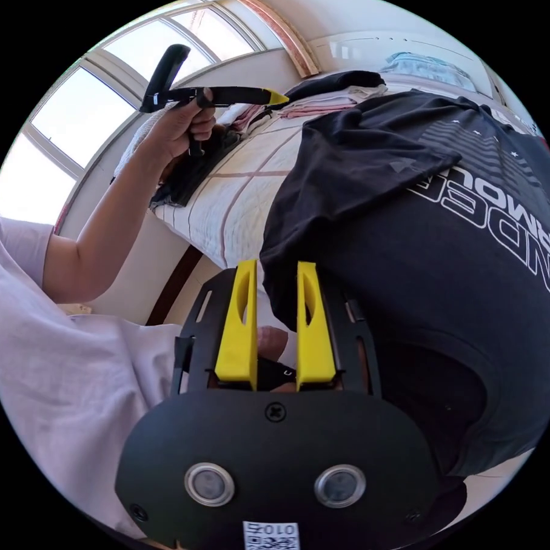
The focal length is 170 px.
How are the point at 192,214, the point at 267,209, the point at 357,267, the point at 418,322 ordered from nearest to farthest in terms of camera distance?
1. the point at 418,322
2. the point at 357,267
3. the point at 267,209
4. the point at 192,214

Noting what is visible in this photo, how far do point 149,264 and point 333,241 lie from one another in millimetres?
1430

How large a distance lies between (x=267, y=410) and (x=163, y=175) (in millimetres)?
522

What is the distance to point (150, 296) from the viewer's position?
1220mm

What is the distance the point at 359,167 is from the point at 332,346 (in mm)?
194

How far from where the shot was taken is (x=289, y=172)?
214 millimetres

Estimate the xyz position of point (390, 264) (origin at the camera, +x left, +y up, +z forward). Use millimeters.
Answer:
(-96, 10, 122)

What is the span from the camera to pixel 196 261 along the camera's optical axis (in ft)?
4.502

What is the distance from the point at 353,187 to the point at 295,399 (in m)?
0.181

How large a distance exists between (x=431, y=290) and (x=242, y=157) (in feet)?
1.438

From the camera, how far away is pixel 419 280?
10.5cm

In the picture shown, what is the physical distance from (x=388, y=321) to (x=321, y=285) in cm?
7.6

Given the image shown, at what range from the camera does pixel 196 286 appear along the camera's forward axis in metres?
1.265

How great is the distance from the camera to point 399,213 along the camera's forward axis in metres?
0.126

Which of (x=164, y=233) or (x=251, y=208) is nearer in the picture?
(x=251, y=208)

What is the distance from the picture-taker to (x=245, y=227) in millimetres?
243

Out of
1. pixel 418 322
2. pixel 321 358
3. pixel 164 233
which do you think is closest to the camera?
pixel 321 358

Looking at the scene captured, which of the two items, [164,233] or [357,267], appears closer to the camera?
[357,267]

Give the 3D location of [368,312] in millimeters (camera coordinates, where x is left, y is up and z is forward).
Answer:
(-79, -31, 128)

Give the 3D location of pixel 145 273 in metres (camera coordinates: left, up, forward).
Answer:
(1.034, 0.028, 1.127)

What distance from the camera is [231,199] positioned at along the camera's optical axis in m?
0.285

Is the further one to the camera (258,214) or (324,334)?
(258,214)

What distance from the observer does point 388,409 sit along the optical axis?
3.9cm
